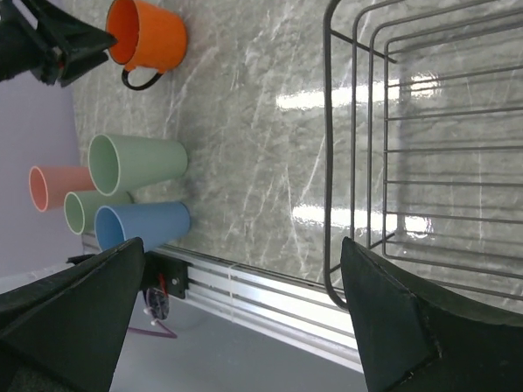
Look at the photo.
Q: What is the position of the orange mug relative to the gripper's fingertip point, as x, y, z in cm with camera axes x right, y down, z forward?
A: (-13.1, -24.7, 31.3)
